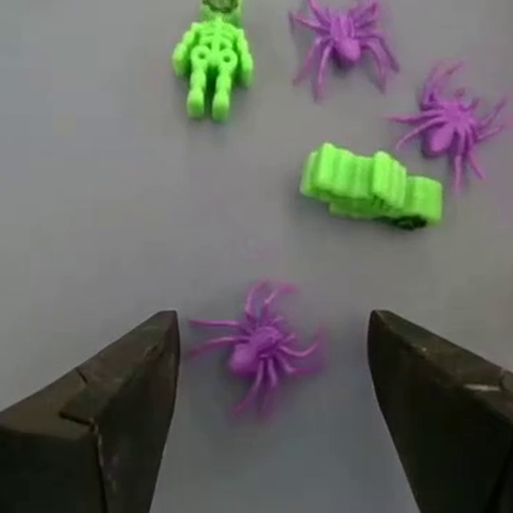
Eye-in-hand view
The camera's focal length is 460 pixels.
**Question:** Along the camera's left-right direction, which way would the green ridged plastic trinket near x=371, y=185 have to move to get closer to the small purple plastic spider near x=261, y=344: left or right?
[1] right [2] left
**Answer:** 2

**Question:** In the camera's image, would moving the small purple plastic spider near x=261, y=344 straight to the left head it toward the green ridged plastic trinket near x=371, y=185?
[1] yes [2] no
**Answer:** 2

